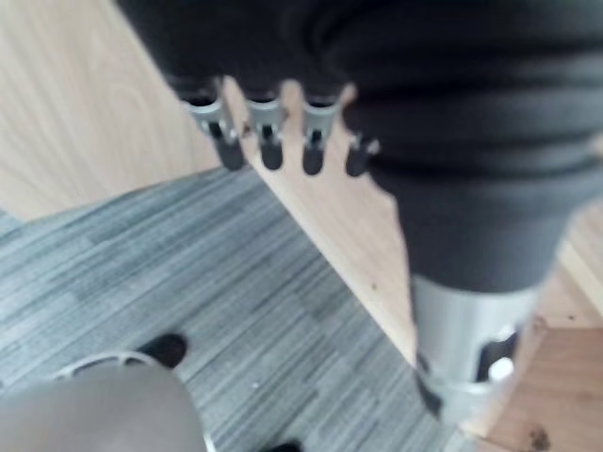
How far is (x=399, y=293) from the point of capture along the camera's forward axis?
61.1 centimetres

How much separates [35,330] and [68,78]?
430mm

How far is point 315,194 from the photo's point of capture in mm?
609

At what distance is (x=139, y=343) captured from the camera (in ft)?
1.661

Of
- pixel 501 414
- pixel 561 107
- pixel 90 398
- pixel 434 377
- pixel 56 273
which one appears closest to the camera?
pixel 561 107

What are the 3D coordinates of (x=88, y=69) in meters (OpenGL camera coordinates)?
(-0.203, 0.151, -0.260)

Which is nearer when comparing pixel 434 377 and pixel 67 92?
pixel 434 377

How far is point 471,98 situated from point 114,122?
405mm

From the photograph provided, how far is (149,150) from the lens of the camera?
1.383 ft

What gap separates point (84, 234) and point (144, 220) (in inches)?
3.93

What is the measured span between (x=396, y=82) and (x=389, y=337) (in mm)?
701

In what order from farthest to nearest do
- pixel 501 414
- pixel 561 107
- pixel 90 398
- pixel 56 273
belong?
pixel 501 414
pixel 56 273
pixel 90 398
pixel 561 107

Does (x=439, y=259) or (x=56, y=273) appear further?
(x=56, y=273)

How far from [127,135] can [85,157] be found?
62 millimetres

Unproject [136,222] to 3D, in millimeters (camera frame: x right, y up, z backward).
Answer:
(-338, 21, -556)

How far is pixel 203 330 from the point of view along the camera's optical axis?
54.5cm

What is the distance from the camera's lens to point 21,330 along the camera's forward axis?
45.7 cm

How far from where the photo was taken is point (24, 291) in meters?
0.472

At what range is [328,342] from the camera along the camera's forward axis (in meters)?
0.619

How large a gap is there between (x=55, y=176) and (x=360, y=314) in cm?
59.5

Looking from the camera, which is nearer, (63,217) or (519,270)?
(519,270)

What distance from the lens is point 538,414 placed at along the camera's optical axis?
1.813 feet

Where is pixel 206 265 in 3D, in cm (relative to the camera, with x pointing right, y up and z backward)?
(-20.8, -6.4, -57.9)
